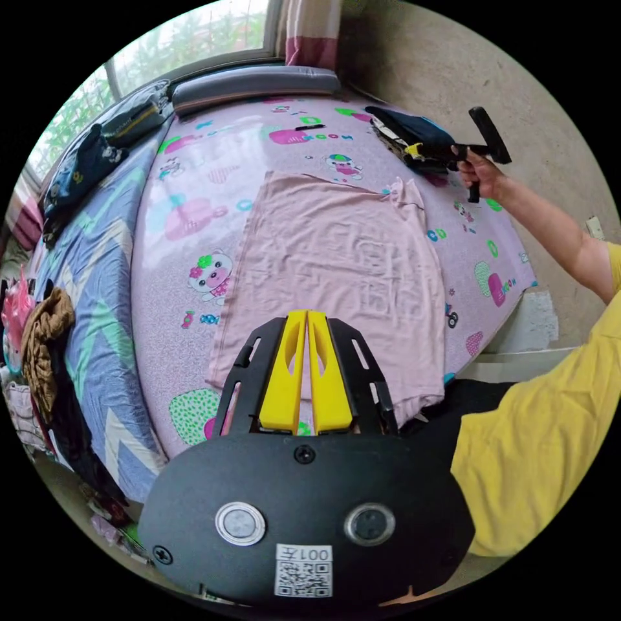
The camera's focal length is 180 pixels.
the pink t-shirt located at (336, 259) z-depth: 0.424 metres.
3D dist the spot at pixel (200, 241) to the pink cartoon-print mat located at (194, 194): 0.199 metres.
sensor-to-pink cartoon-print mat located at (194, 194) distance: 0.409 metres.
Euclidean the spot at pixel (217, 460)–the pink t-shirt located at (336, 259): 0.432 metres.
